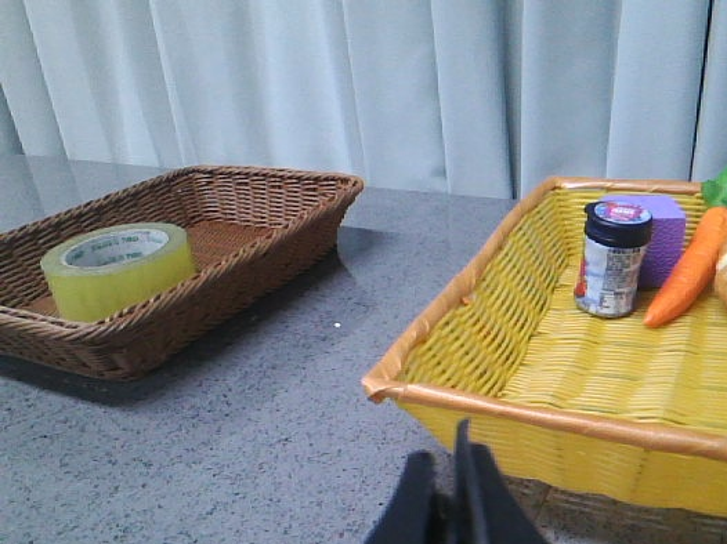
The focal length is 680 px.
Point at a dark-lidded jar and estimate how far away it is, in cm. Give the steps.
Pixel: (618, 227)
Edge pixels: (606, 317), (620, 202)
Span in pixels = √((620 − 606)² + (317 − 202)²) = 116 px
Real span ≈ 8.6 cm
Distance from the camera = focal length × real span ÷ span in pixels = 680 × 8.6 ÷ 116 = 50.4 cm
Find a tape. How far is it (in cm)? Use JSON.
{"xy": [105, 269], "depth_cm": 50.9}
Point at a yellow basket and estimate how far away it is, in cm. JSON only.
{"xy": [698, 414], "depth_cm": 40.9}
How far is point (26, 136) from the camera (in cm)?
112.0
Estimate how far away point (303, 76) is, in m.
0.874
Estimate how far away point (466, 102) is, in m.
0.781
